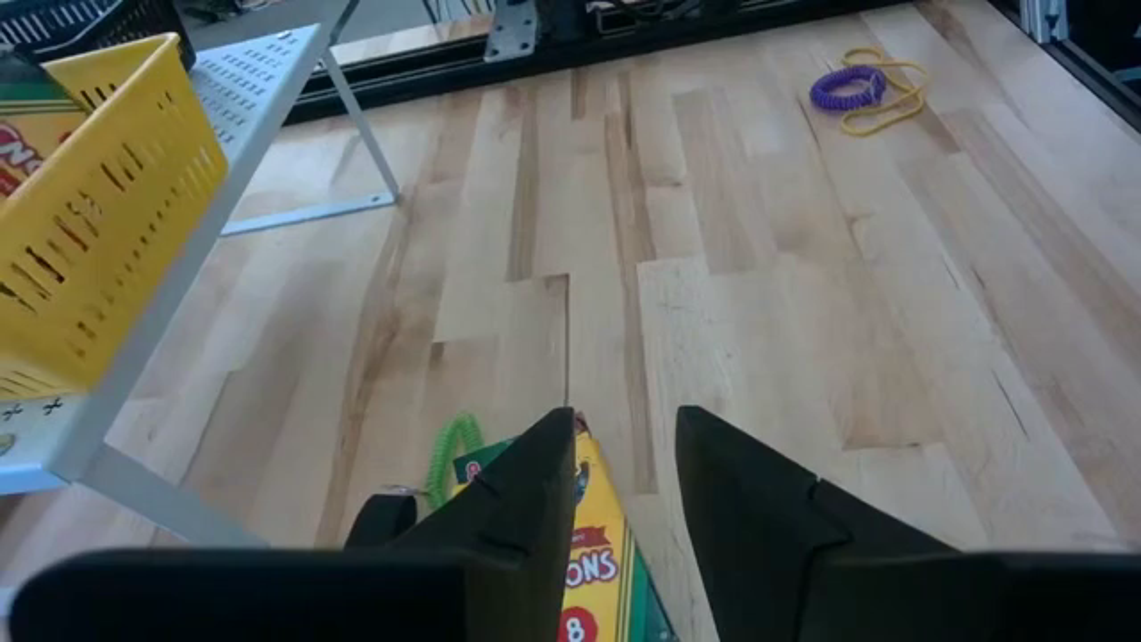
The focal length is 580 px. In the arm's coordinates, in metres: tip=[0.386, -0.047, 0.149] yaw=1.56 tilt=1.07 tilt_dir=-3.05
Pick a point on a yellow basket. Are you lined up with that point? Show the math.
Yellow basket: pixel (100, 216)
Where the gripper would land if it went straight down: (680, 636)
Error right in the image ≈ -0.178 m
Error up in the image ≈ 0.102 m
Image right, in the arm's axes = (cos(yaw), sin(yaw)) = (cos(1.56), sin(1.56)) = (0.011, 1.000)
Image up, in the arm's axes = (-sin(yaw), cos(yaw)) = (-1.000, 0.011)
Move = error right × image right + error up × image up = -0.178 × (0.011, 1.000) + 0.102 × (-1.000, 0.011) = (-0.104, -0.177) m
Target = tip + move = (0.386, -0.047) + (-0.104, -0.177) = (0.282, -0.224) m
Distance to move = √((-0.104)² + (-0.177)²) = 0.205 m
Lined up (within 0.02 m)? 0.205 ≥ 0.02, so no
